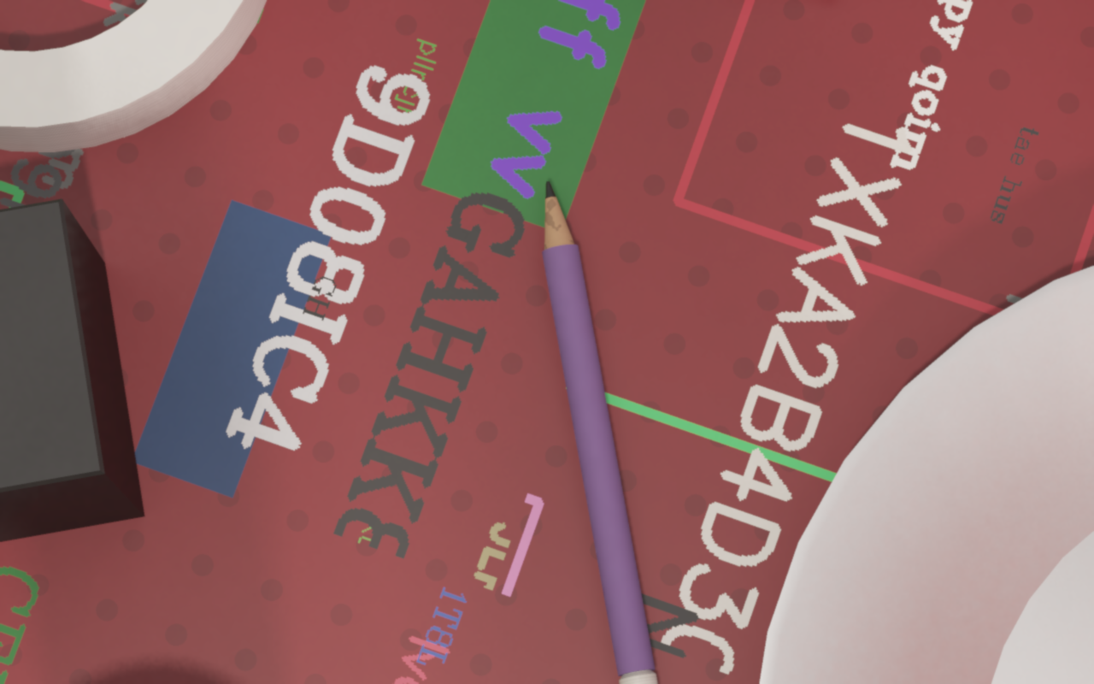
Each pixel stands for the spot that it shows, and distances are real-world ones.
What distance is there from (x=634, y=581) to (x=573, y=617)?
1.7 cm

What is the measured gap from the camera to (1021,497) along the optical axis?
0.787 meters

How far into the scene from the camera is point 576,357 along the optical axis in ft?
2.608

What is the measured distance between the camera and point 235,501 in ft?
2.620

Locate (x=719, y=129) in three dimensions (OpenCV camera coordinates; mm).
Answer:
(40, -49, 813)

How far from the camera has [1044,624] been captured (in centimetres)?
78.7

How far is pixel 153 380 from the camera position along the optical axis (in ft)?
2.638

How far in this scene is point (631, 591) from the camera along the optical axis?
2.577 feet

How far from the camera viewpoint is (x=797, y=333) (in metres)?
0.804

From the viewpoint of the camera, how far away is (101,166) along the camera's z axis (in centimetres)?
81.3

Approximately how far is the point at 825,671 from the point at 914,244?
0.338 ft

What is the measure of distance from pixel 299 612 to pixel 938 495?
14.5cm

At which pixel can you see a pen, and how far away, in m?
(596,450), 0.791 m

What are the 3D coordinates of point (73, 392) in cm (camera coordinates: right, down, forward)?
(-9.9, 1.1, 73.5)

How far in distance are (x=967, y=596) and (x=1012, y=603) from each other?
11 mm
